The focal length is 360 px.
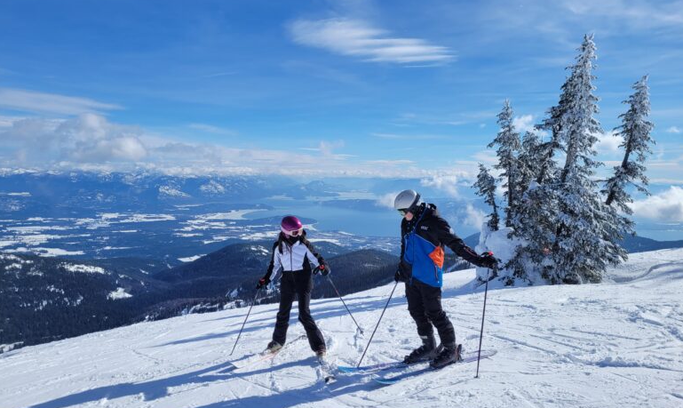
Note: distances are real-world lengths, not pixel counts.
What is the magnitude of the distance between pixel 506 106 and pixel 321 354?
23.3 m

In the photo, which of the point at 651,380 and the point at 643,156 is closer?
the point at 651,380

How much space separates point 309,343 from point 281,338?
20.8 inches

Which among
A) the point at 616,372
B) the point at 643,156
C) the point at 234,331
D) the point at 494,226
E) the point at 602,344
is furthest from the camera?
the point at 494,226

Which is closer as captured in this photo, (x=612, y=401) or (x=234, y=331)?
(x=612, y=401)

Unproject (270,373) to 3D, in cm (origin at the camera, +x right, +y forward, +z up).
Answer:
(-112, 567, -270)

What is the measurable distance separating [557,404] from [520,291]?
994cm

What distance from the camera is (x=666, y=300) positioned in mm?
8747

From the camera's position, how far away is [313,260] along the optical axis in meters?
6.16

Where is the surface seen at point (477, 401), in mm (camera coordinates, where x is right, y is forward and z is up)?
(1603, 4152, -2327)

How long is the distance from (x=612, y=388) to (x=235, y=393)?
4840mm

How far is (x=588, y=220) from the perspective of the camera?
16948 millimetres

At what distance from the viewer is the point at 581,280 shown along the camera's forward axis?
17.3 metres

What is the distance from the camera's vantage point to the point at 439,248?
4.99 meters

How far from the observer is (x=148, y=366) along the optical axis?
6783 mm

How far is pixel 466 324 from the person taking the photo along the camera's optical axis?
320 inches

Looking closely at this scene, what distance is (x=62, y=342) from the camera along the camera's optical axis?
1179 centimetres

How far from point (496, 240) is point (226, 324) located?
16.0m

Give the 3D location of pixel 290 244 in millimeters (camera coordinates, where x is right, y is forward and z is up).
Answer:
(-860, 6117, -706)

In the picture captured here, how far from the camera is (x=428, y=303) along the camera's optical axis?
198 inches

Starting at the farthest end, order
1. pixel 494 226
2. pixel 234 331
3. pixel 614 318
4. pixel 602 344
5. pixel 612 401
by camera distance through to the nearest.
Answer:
pixel 494 226, pixel 234 331, pixel 614 318, pixel 602 344, pixel 612 401

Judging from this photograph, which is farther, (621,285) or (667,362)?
(621,285)

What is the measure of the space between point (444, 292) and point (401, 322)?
39.9 ft
